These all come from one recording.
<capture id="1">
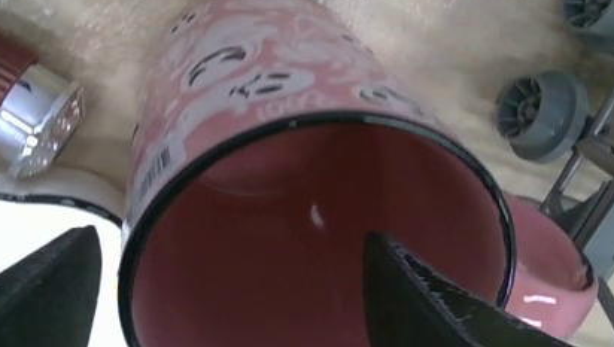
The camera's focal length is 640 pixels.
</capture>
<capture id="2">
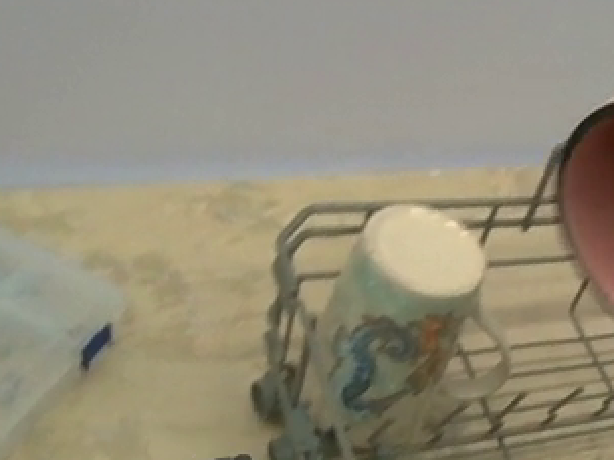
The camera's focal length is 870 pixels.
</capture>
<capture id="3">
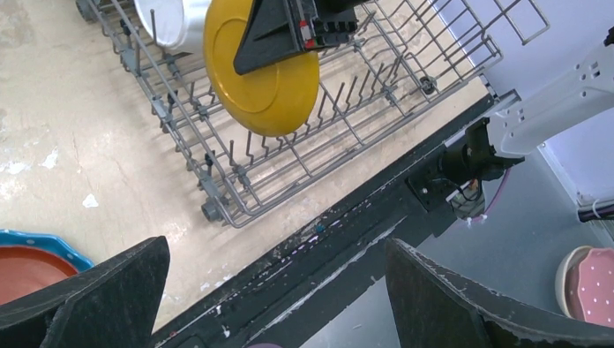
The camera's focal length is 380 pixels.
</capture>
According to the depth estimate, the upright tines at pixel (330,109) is 64.6cm from the camera.
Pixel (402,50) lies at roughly 74.2cm from the camera.
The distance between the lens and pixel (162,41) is 48.4cm.
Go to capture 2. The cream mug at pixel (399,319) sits 48.0cm from the camera.
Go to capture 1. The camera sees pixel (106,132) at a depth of 23.5cm.
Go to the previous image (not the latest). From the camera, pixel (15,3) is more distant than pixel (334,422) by 10.8cm.
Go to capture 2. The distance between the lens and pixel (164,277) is 68.5cm.
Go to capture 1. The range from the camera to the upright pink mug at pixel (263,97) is 13.0cm.
